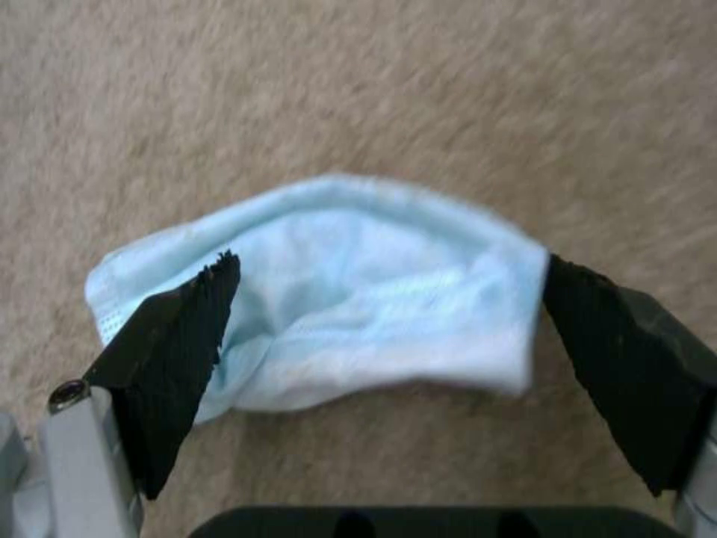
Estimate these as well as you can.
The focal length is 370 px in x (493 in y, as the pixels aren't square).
In camera coordinates, pixel (119, 318) has a depth of 13.4 cm.
The distance from the camera to pixel (26, 138) comes out to 18.2 cm.
From the look of it, pixel (367, 232) is 13.2 cm from the camera.
Relative to the camera, pixel (199, 302) sits at a depth of 10.1 cm.
From the viewpoint of this photo, pixel (629, 116) is 12.9 cm away.
